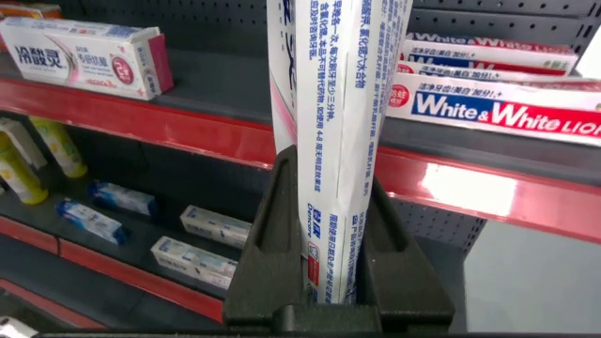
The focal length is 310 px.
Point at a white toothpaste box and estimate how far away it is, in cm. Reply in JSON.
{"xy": [103, 57], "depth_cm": 32.8}
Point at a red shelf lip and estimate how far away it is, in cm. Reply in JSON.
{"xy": [191, 299], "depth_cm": 67.6}
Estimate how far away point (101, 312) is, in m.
0.75
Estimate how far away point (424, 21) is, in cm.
45.1
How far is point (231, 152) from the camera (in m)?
0.31
